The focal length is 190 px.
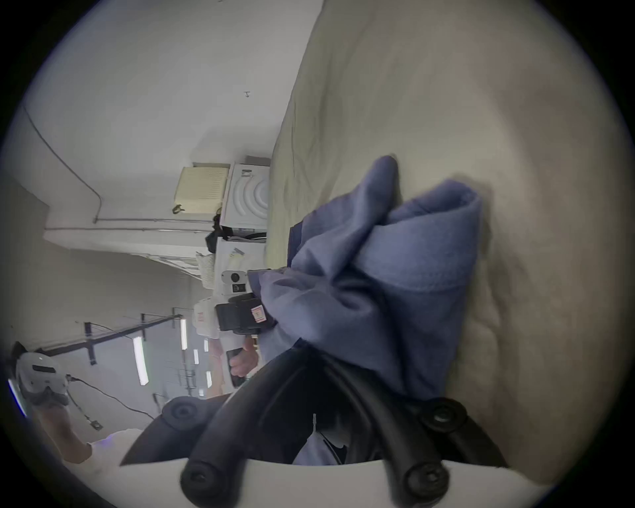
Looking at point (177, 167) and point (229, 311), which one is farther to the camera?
point (177, 167)

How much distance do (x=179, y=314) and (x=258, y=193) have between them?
4248 millimetres

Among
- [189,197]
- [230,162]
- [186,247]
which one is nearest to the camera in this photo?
[189,197]

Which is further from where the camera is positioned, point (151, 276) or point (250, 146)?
point (151, 276)

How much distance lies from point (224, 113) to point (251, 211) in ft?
2.398

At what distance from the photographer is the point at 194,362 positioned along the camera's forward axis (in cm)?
325.3

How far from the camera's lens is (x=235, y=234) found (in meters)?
1.280

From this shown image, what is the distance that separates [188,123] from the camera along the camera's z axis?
2.991ft

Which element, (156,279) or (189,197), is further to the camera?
(156,279)

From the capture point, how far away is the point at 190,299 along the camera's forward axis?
3832 mm

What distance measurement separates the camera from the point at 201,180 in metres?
1.333

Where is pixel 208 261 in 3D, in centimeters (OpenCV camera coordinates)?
(-83.8, 5.7, 129.1)

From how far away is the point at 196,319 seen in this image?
0.848 feet

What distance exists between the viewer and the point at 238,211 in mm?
1238

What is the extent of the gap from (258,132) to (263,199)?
0.514m

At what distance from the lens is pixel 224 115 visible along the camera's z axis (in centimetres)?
93.6

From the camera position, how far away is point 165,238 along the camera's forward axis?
174.9 centimetres

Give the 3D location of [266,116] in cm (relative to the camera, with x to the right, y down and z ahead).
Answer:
(-34.0, -91.4, 100.2)

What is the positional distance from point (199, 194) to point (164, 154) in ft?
1.841

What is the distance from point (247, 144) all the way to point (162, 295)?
14.575ft

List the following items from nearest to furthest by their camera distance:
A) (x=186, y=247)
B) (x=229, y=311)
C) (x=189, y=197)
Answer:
1. (x=229, y=311)
2. (x=189, y=197)
3. (x=186, y=247)

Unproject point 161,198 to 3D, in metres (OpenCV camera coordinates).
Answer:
(-1.970, -0.702, 1.763)

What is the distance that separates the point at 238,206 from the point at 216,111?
0.704 m
